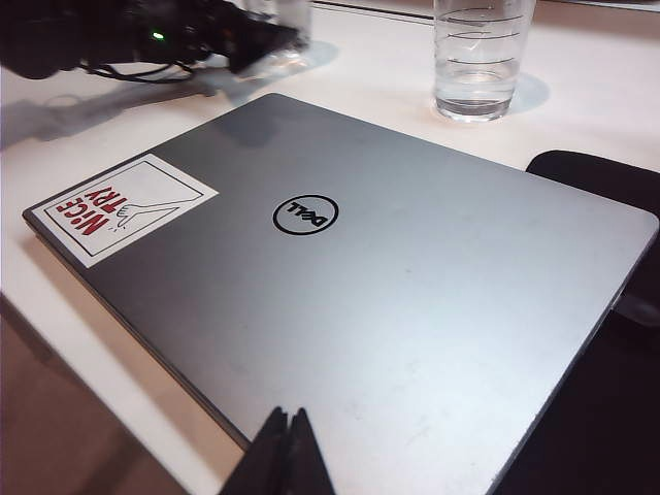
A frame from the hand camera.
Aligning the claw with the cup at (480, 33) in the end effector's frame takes 10.9 centimeters to the right and 3.3 centimeters up.
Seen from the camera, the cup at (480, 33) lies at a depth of 35.1 centimeters.
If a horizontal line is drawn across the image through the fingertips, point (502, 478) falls below it.
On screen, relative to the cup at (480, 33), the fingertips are lower.
